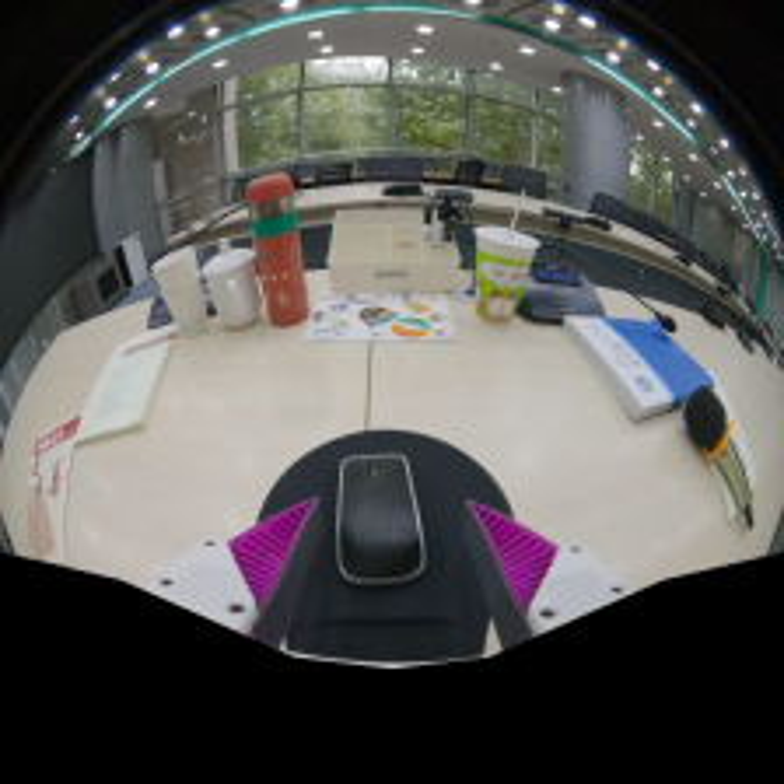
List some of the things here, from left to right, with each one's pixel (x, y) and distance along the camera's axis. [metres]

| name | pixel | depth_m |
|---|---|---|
| white paper cup | [187, 306] | 0.397 |
| white ceramic mug | [229, 274] | 0.361 |
| red thermos bottle | [271, 197] | 0.305 |
| colorful sticker sheet | [337, 316] | 0.450 |
| beige box | [369, 250] | 0.493 |
| black computer mouse | [379, 530] | 0.204 |
| black mouse pad | [446, 614] | 0.170 |
| green paper cup | [505, 257] | 0.347 |
| black computer mouse | [526, 309] | 0.446 |
| black desk microphone | [561, 218] | 1.277 |

